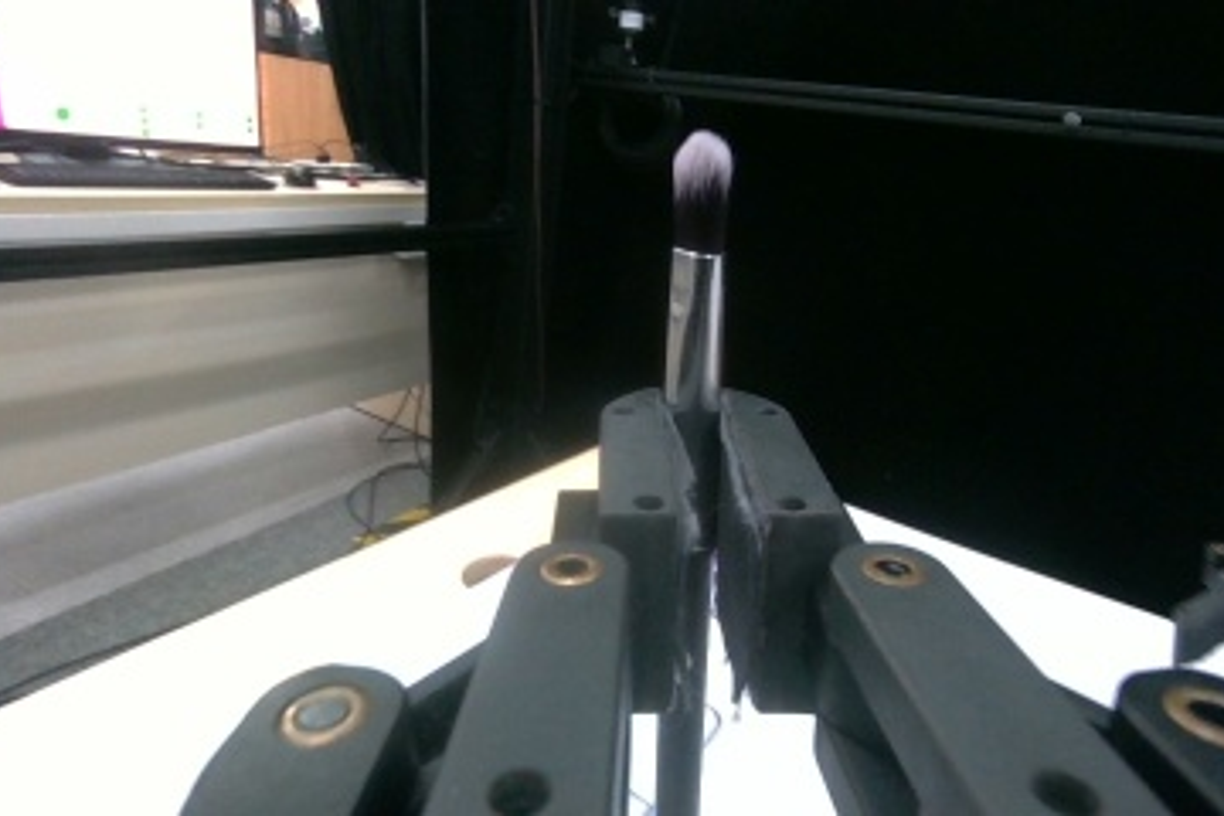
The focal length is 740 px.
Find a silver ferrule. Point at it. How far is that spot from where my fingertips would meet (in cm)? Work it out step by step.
Where the fingertips would meet: at (682, 456), depth ≈ 11.4 cm
Silver ferrule: at (695, 273), depth ≈ 9.6 cm
Ahead = object depth − fingertip depth = 9.6 − 11.4 = -1.8 cm
Right of the fingertips ≈ 0.0 cm
Down from the fingertips ≈ -2.5 cm
Total distance = √(ahead² + right² + down²) = √((-1.8)² + 0.0² + (-2.5)²) = 3.1 cm
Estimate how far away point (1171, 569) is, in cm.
105.1
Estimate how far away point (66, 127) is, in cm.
133.3
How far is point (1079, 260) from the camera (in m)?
1.035
